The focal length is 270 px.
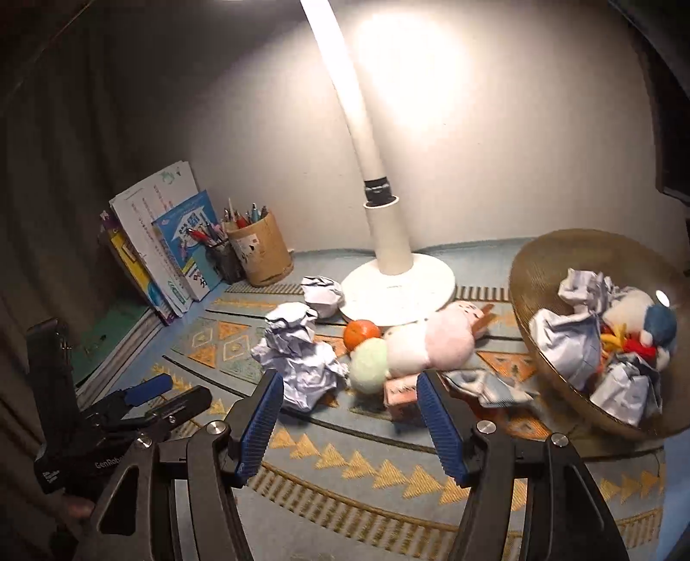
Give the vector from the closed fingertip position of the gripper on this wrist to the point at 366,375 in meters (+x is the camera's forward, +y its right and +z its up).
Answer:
(0.088, 0.014, -0.021)

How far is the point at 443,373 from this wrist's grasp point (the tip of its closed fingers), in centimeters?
8.9

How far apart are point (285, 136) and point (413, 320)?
1.162 feet

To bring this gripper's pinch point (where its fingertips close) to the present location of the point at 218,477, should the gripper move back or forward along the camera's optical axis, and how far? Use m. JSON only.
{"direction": "back", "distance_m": 0.076}

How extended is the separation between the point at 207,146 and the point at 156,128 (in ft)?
0.775

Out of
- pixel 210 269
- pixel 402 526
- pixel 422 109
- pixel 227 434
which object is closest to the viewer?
pixel 227 434

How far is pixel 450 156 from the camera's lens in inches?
11.64

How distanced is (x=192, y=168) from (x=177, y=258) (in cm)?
22.3

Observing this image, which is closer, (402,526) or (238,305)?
(402,526)

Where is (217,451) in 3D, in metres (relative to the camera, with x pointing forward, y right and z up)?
(0.065, -0.040, -0.044)

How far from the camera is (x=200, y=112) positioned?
37.5cm

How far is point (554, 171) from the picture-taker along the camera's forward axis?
0.236 meters

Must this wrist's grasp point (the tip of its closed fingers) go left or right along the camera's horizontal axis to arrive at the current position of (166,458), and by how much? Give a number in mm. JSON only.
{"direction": "left", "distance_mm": 58}

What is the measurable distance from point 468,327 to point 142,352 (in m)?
0.590

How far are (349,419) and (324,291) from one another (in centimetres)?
15.5

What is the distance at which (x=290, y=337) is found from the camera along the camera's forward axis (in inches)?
9.10

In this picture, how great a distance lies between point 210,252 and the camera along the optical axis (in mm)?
538

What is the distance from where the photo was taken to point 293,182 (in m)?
0.420

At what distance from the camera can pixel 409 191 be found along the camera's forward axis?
0.354 metres

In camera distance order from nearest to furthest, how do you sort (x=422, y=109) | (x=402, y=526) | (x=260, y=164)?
(x=402, y=526) → (x=422, y=109) → (x=260, y=164)

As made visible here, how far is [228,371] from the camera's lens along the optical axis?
1.066ft

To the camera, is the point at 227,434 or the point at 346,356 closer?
the point at 227,434

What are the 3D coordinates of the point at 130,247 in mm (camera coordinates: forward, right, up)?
(396, -443, 120)

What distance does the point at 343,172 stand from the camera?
0.376 m

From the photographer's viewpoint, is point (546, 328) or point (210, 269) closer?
point (546, 328)

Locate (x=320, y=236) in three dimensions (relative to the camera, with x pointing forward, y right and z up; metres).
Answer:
(0.476, -0.052, 0.129)

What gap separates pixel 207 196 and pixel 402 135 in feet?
1.443
